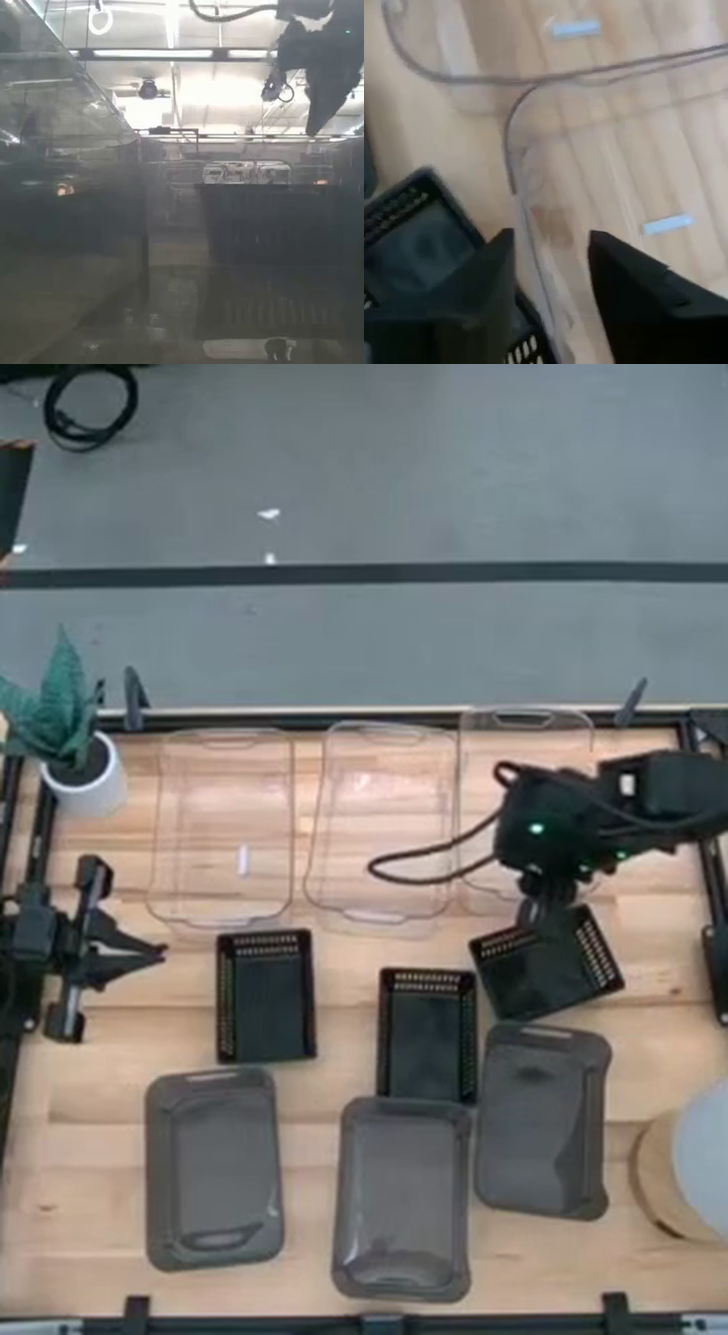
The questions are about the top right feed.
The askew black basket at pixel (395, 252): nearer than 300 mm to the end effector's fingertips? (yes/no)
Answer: Yes
